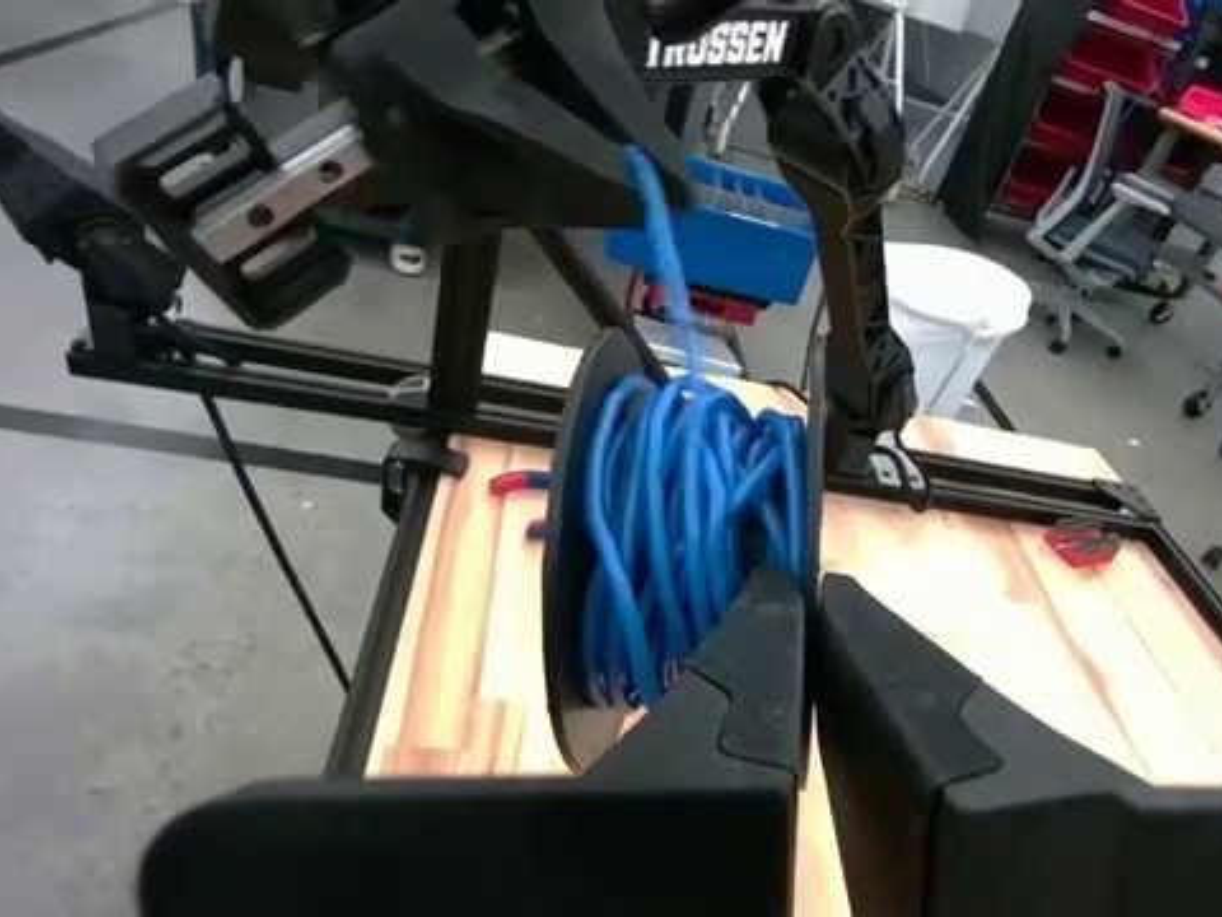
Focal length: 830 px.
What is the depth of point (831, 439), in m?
0.779
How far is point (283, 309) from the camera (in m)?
0.219
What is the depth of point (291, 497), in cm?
163.6
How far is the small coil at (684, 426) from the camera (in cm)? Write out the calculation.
Real size ≈ 3.0 cm
Endpoints: (591, 426), (803, 426)
Apparent size = 803 − 591 = 212 px
Depth = focal length × real size ÷ apparent size = 830 × 3.0 ÷ 212 = 11.7 cm
